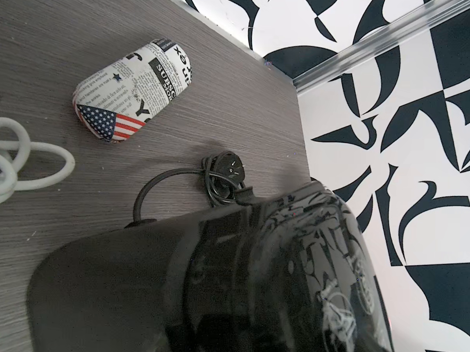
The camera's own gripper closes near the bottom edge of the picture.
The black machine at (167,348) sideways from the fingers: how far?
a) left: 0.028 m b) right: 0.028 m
a)

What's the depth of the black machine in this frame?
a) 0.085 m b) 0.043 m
a)

